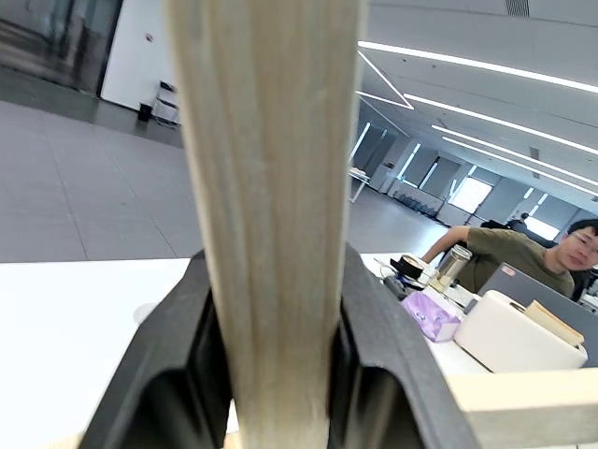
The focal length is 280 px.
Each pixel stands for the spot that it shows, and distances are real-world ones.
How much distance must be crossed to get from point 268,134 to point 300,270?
0.03 metres

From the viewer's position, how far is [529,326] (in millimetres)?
671

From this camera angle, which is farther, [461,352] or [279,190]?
[461,352]

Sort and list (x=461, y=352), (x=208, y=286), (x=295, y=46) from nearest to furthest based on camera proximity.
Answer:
(x=295, y=46) < (x=208, y=286) < (x=461, y=352)

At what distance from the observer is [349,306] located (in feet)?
0.19

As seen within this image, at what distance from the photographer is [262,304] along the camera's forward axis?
0.06 metres

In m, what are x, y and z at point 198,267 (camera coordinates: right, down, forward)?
(-0.024, 0.008, 0.069)

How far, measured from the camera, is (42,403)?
0.829ft

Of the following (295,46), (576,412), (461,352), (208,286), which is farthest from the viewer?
(461,352)

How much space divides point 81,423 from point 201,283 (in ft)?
0.99

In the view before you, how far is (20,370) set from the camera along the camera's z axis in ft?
0.87

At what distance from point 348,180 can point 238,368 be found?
0.05 meters

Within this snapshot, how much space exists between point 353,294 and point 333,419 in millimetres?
31

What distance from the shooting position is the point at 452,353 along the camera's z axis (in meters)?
0.70

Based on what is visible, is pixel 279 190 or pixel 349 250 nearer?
pixel 279 190

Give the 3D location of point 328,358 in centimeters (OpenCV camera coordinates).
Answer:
(0.7, 2.7, 6.1)

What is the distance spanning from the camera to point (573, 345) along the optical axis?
2.131ft

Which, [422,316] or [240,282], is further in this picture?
[422,316]

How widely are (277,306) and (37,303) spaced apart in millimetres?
414

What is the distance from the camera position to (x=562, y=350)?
638 millimetres

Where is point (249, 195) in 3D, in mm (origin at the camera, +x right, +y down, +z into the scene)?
(-8, -7, 51)

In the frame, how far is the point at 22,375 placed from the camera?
0.26 meters

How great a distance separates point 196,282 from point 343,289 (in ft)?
0.11
